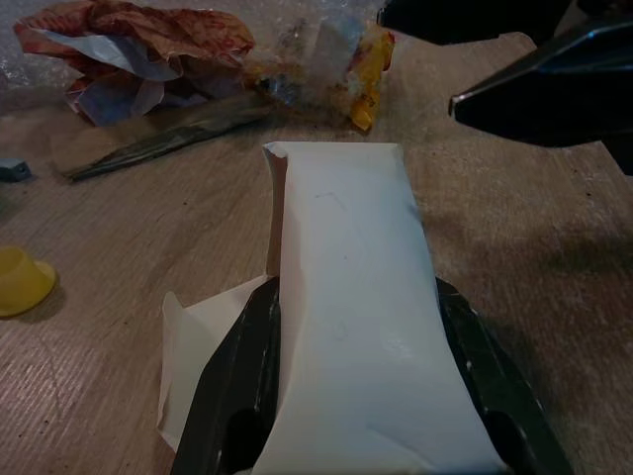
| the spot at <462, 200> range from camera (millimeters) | 221 |
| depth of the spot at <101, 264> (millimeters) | 185 |
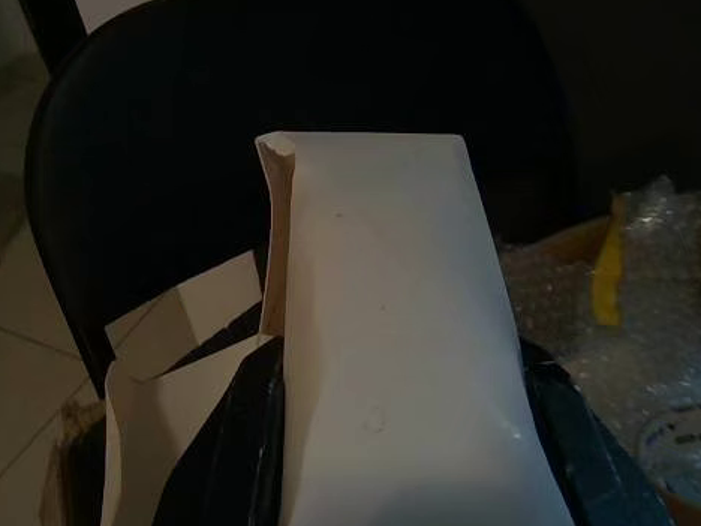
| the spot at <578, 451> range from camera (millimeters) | 70 |
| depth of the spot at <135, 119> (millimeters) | 385 |
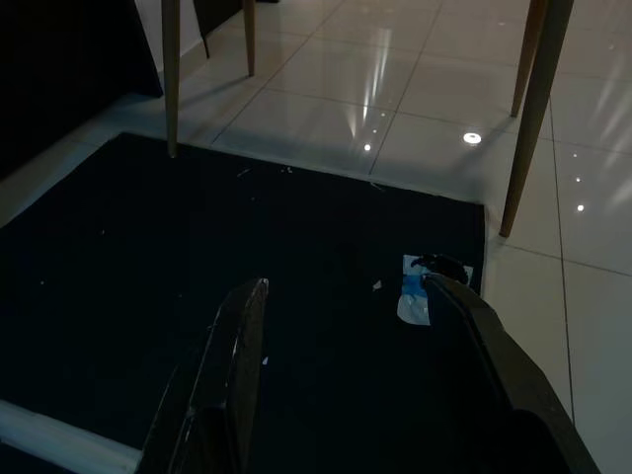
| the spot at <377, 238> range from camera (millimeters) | 1032 |
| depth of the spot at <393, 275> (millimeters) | 953 |
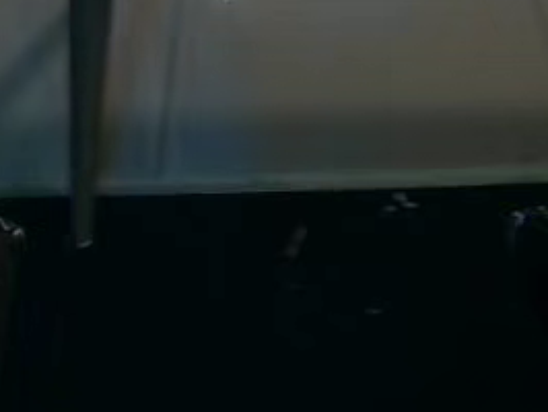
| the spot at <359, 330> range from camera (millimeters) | 926 |
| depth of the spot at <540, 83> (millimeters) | 1153 |
